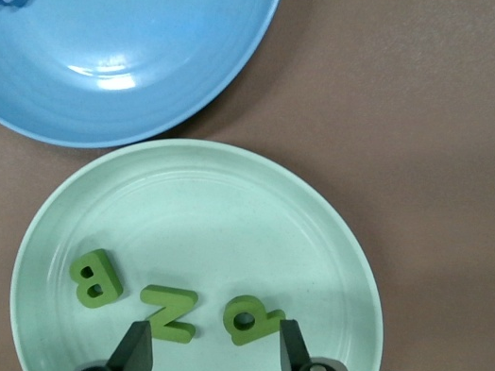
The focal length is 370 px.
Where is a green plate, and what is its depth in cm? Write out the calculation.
Position in the image: (204, 217)
Edge pixels: (12, 283), (374, 283)
Span in pixels = 374 - 12 = 362 px
True span ≈ 19.1 cm
Distance from the camera = focal length × true span / span in pixels = 370 × 19.1 / 362 = 19.5 cm
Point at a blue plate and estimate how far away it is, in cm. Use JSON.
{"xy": [101, 63], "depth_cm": 20.0}
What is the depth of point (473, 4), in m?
0.176
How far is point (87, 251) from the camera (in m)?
0.214
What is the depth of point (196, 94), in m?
0.181
